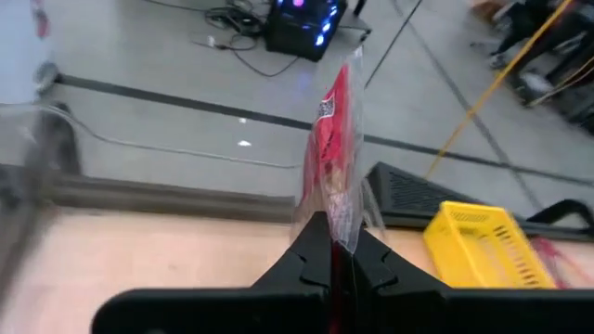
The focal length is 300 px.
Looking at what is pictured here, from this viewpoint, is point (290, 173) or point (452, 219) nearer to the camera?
point (452, 219)

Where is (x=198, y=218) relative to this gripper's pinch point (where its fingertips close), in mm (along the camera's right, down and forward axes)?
(-107, 27, 178)

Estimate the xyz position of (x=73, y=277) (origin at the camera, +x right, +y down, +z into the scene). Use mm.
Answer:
(-169, 80, 222)

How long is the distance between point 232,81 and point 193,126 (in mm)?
486

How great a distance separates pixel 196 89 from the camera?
5.561 feet

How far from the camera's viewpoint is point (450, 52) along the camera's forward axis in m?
3.680

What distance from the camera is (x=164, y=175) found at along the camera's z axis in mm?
1283

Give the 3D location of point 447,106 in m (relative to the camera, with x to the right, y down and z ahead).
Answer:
(1.327, -0.575, 2.680)

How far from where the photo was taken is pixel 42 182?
0.232 metres

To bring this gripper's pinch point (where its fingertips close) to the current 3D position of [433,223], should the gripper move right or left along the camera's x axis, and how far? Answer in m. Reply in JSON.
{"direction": "right", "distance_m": 0.151}

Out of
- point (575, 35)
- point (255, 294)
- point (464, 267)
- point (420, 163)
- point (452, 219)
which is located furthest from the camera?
point (575, 35)

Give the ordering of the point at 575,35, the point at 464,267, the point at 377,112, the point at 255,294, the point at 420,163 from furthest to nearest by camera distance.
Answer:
the point at 575,35 → the point at 377,112 → the point at 420,163 → the point at 464,267 → the point at 255,294

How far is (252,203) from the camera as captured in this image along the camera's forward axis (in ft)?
1.000

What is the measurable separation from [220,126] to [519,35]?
3749 millimetres

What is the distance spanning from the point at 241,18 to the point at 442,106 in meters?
1.842

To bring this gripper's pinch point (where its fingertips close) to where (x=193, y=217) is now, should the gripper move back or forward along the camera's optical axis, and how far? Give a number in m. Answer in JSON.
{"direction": "forward", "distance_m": 0.177}

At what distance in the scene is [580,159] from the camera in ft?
9.808

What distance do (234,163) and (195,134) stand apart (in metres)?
0.247

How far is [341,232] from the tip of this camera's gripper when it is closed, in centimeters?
2.4

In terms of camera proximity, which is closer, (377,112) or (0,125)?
(0,125)

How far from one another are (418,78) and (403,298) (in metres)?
3.138

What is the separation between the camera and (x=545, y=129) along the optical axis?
3182mm

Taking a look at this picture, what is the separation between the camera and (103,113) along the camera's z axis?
4.523ft

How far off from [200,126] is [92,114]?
470 mm

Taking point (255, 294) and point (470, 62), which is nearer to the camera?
point (255, 294)

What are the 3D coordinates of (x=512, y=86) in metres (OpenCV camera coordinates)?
(2.578, -1.012, 3.601)

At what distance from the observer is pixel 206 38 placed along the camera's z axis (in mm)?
2048
